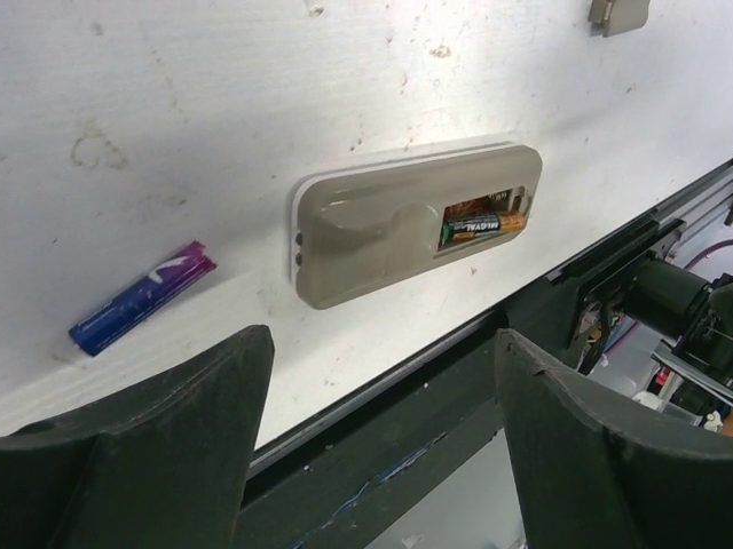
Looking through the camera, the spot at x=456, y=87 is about 199 mm away.
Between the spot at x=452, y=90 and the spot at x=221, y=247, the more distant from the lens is the spot at x=452, y=90.
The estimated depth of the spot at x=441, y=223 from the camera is 198 mm.
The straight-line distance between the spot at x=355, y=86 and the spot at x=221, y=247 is 70 mm.
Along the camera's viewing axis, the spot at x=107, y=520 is 68 mm out.
